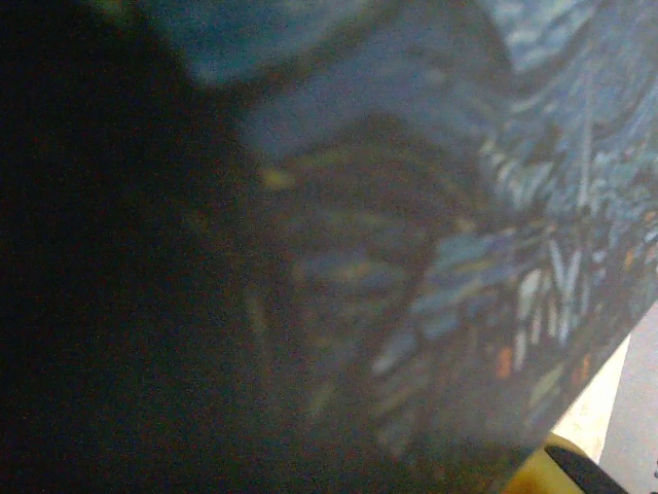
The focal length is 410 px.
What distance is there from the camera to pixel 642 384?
1.514 feet

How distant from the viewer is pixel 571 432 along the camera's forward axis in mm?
324
